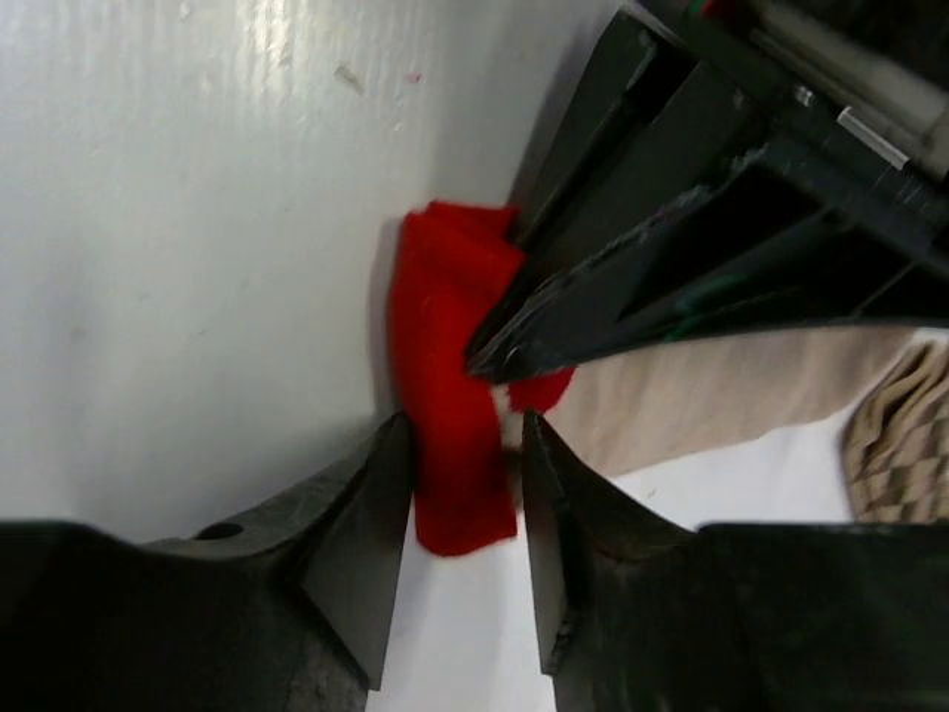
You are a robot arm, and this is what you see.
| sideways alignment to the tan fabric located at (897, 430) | right 21.1cm |
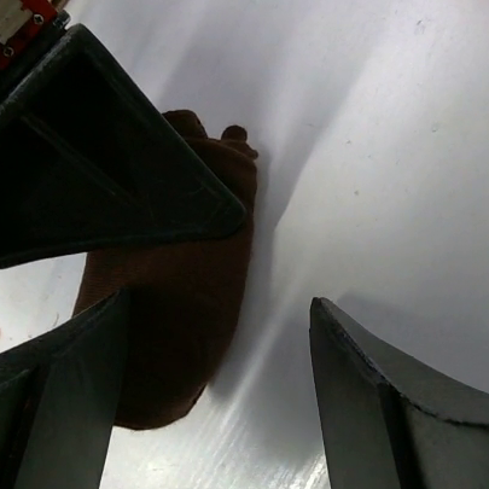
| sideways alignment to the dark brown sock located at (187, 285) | left 1.0cm |
